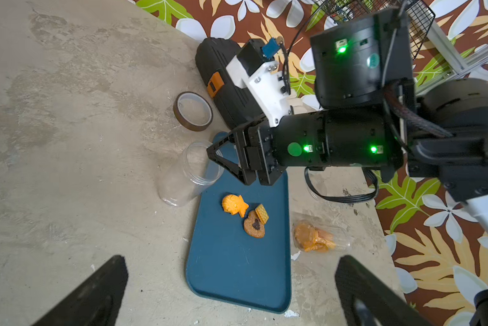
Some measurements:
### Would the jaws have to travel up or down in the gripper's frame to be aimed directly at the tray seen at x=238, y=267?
The gripper should go down.

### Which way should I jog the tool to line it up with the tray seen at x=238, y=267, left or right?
Going by the photo, right.

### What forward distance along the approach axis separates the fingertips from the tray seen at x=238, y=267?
19.2 cm forward.

